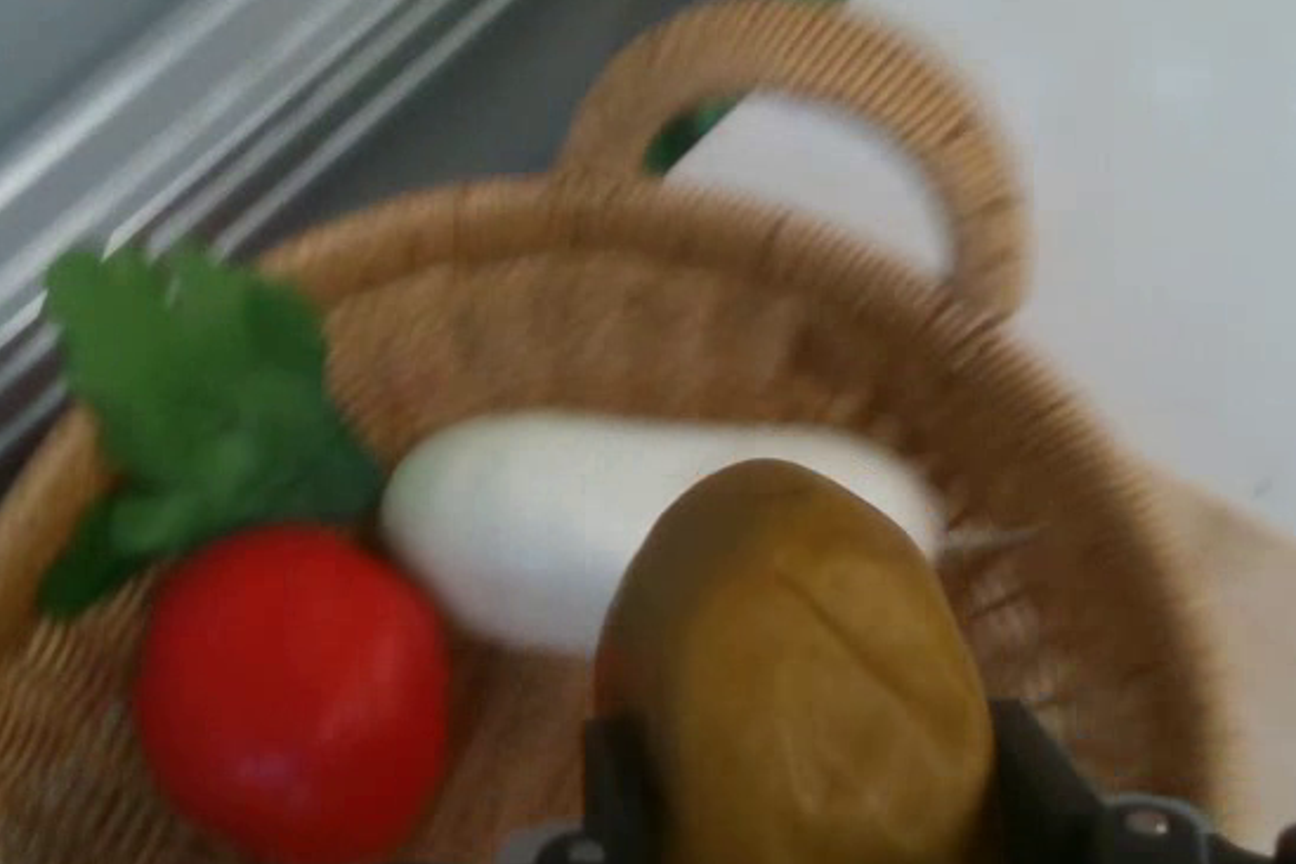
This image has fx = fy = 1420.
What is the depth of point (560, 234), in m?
0.34
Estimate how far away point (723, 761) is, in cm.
15.9
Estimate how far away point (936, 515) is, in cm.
33.8
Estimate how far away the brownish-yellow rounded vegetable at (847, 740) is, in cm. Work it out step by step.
Physical span ~ 4.2 cm
Endpoints: (656, 826), (981, 680)
Span in the image = sqrt((981 - 656)**2 + (826 - 680)**2) = 356 px
Depth = focal length * physical span / span in the image = 1420 * 4.2 / 356 = 16.8 cm
